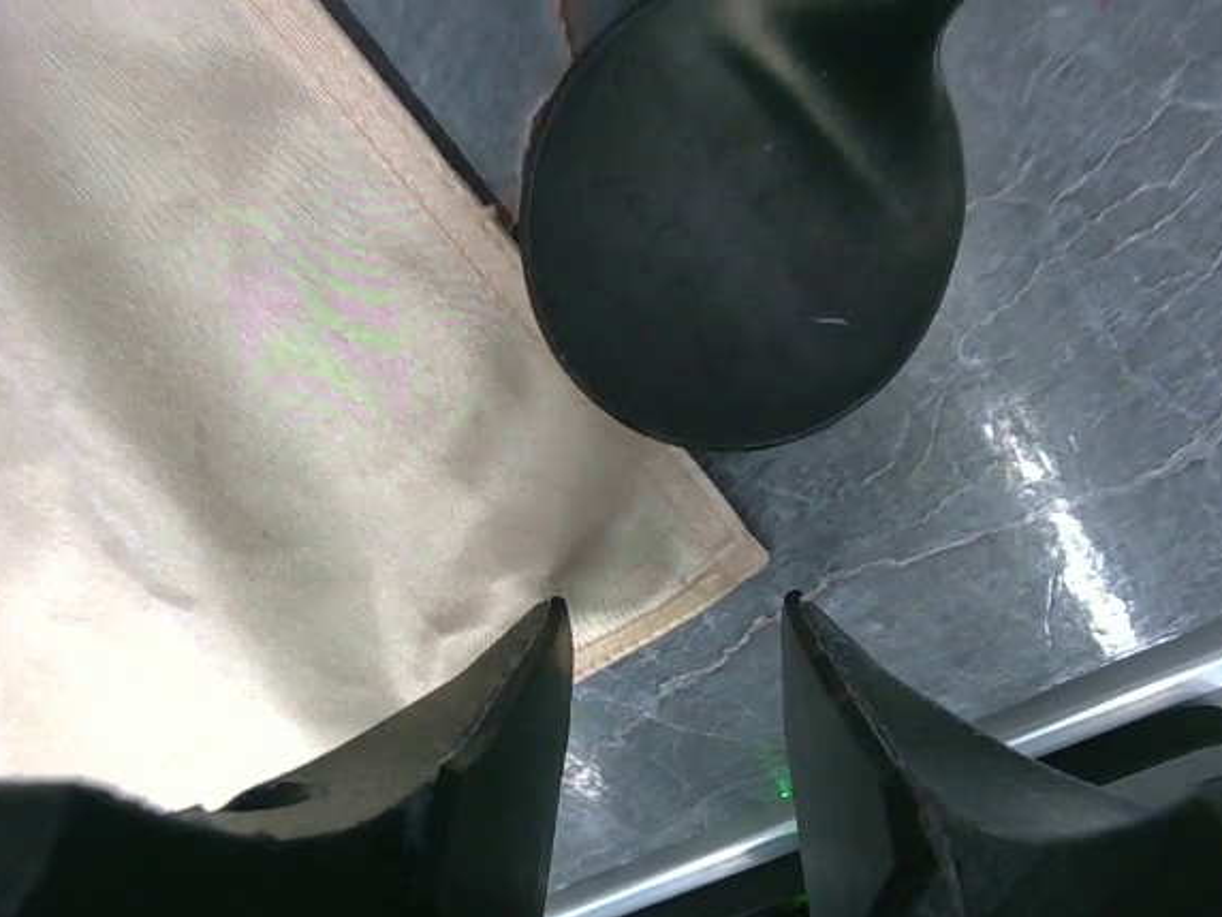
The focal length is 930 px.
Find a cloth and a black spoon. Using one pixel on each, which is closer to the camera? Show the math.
Cloth: at (201, 458), depth ≈ 13.6 cm
Black spoon: at (744, 197), depth ≈ 10.4 cm
Compare the depths: 10.4 < 13.6
Closer to the camera: black spoon
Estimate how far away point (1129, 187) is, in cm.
11.8
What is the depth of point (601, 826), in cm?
20.1
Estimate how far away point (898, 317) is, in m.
0.110
